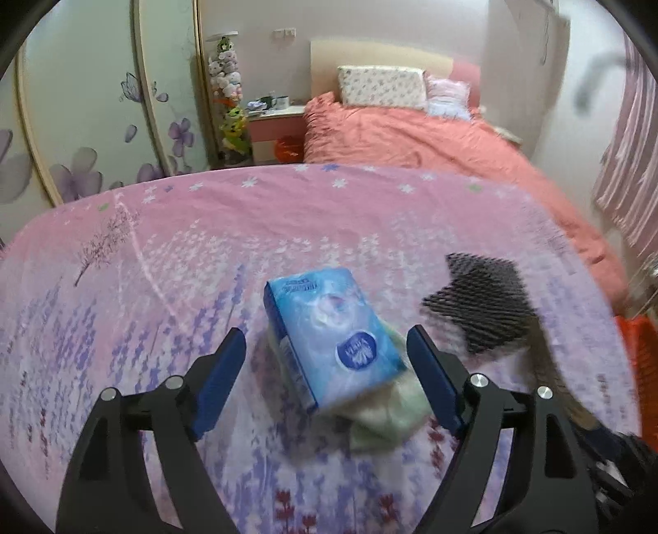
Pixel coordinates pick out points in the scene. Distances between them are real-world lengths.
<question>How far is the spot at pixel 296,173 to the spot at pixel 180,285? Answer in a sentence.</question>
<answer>It comes to 19.6 cm.</answer>
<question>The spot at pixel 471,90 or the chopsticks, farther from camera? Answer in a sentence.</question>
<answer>I don't see any chopsticks in this image.</answer>
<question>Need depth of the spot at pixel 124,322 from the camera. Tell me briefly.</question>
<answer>15.2 cm from the camera.</answer>
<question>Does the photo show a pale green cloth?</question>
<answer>Yes.</answer>
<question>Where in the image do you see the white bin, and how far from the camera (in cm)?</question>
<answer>This photo doesn't show any white bin.</answer>
